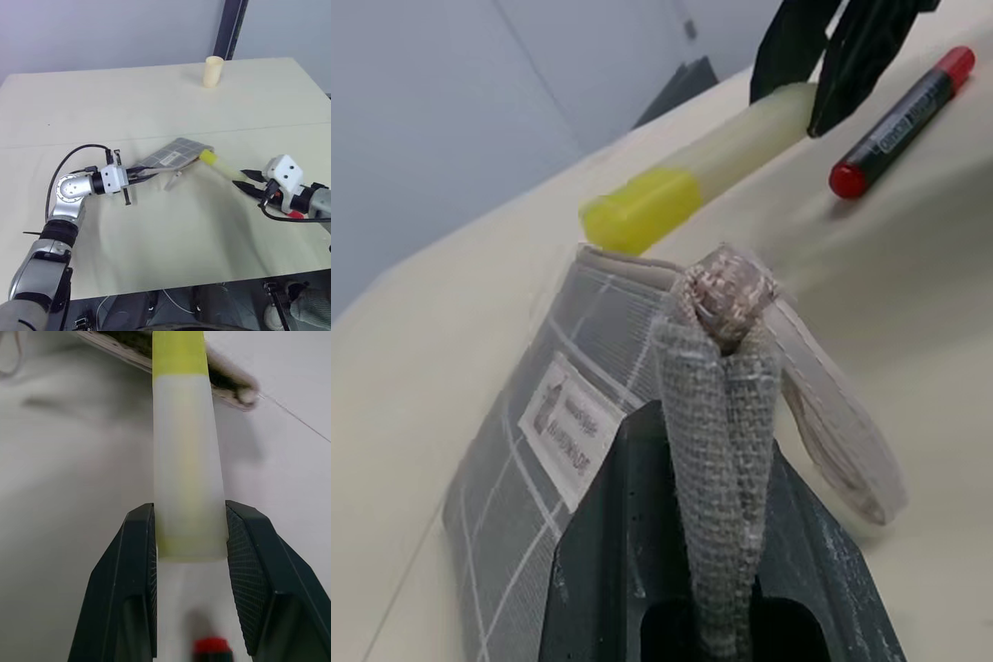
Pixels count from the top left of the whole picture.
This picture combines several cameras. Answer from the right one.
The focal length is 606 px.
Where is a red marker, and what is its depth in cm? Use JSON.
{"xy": [900, 124], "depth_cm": 28.5}
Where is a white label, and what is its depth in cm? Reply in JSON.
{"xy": [572, 414], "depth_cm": 16.1}
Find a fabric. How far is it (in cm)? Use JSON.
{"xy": [719, 411], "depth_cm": 6.0}
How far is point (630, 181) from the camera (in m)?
0.209
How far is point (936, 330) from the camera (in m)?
0.187
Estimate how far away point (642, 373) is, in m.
0.139
